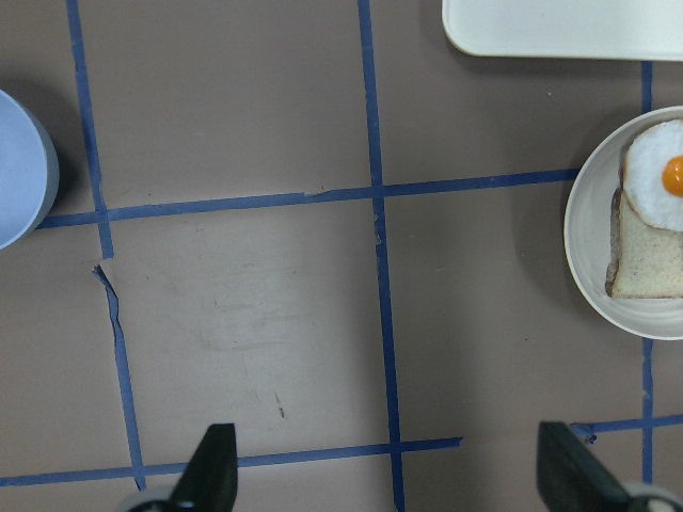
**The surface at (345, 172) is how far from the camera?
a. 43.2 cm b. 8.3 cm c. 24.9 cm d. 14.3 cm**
a

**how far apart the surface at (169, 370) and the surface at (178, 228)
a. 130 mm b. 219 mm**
a

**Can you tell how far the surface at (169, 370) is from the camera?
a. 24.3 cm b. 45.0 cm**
b

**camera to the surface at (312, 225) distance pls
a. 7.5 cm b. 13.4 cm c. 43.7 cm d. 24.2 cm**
c

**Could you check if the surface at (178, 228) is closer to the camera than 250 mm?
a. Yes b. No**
b

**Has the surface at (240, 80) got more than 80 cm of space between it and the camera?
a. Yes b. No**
b

